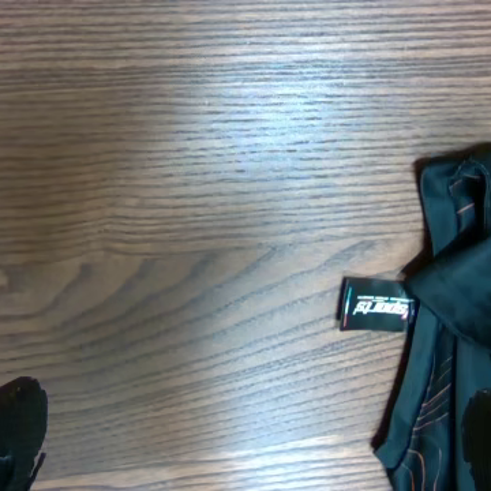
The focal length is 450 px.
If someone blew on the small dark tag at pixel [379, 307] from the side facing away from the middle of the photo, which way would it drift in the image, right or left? left
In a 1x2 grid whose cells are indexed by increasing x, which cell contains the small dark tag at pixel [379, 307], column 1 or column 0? column 1
